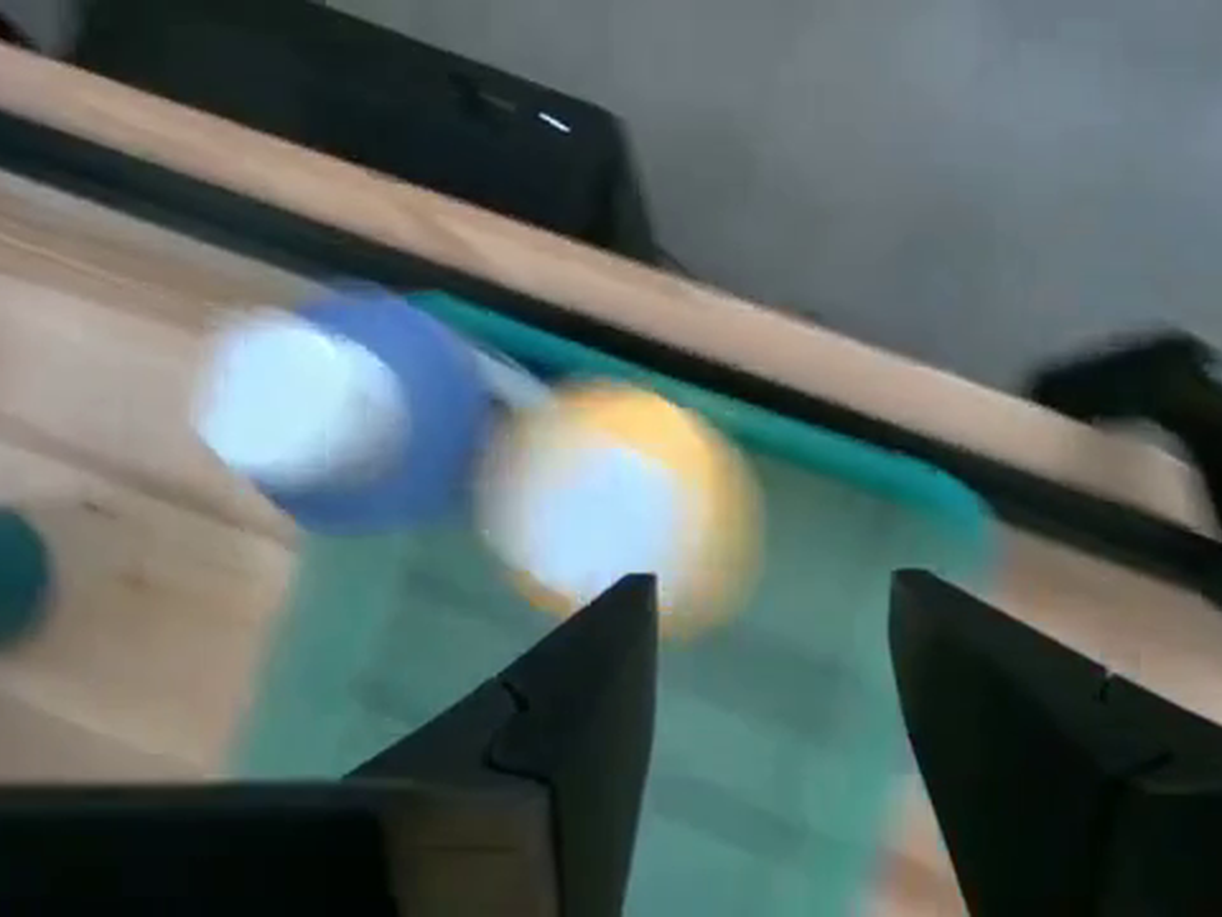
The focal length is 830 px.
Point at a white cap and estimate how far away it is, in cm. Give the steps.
Pixel: (304, 419)
Edges: (270, 485), (334, 335)
Apparent span = √((334 − 270)² + (485 − 335)²) = 163 px
True span ≈ 2.7 cm
Depth = focal length × true span / apparent span = 830 × 2.7 / 163 = 13.7 cm
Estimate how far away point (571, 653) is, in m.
0.078
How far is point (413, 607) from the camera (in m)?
0.296
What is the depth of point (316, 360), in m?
0.130
